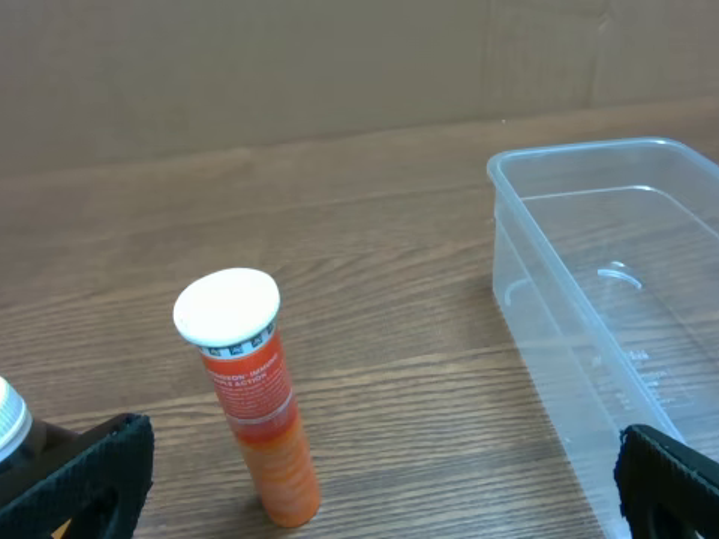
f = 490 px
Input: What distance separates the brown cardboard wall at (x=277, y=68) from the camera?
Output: About 0.546 m
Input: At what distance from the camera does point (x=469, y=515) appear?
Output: About 0.229 m
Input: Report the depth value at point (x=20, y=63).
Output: About 0.514 m
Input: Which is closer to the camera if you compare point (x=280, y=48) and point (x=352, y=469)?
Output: Point (x=352, y=469)
